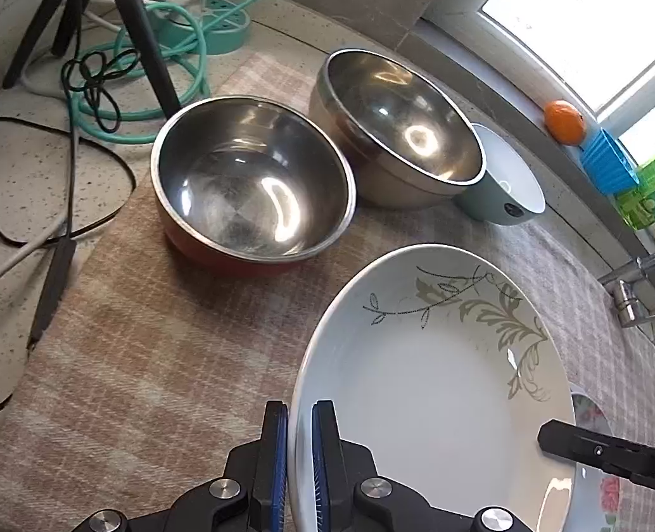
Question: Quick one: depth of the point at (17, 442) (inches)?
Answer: 5.0 in

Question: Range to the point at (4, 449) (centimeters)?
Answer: 12.1 cm

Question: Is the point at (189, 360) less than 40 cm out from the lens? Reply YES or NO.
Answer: YES

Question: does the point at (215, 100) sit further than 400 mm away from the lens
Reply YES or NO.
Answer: NO

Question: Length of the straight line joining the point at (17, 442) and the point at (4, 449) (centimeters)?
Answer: 0.9 cm

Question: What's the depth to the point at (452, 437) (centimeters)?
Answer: 16.8 cm

